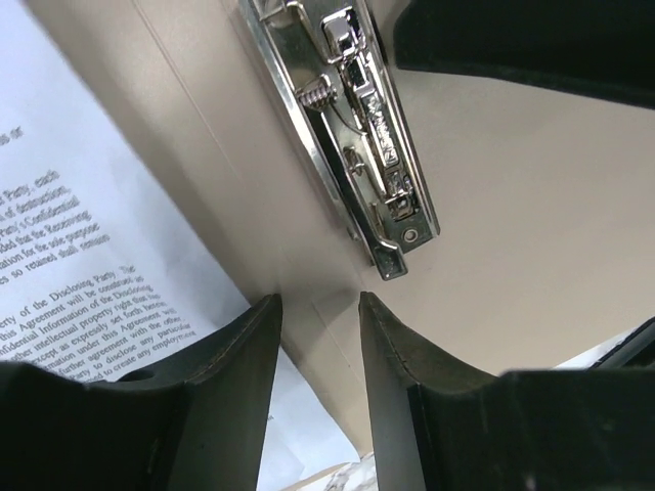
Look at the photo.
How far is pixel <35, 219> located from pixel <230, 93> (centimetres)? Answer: My estimate is 7.2 cm.
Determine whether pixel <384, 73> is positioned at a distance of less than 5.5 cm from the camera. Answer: no
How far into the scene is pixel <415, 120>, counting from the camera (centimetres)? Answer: Depth: 13.1 cm.
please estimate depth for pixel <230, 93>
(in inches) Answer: The camera is 4.6 in from pixel <230, 93>.
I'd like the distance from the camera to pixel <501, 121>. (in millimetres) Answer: 137 mm from the camera.
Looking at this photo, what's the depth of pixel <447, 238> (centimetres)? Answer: The depth is 15.5 cm.
